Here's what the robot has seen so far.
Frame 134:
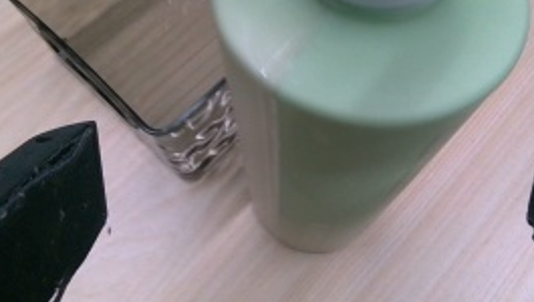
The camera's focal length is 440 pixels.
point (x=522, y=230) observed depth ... 0.260 m
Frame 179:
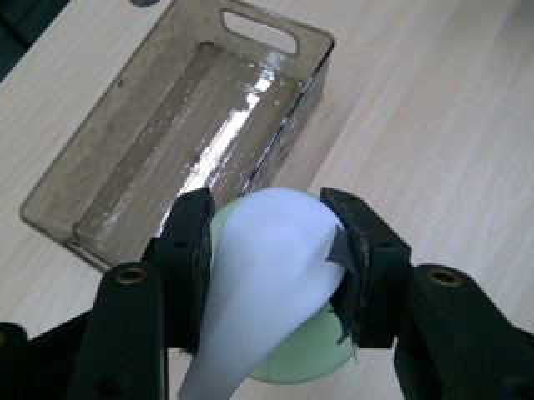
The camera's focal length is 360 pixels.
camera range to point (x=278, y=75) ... 0.385 m
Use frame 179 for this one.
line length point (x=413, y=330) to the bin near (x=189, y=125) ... 0.334 m
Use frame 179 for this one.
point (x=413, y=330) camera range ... 0.074 m
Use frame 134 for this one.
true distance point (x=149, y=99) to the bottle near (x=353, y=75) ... 0.229 m
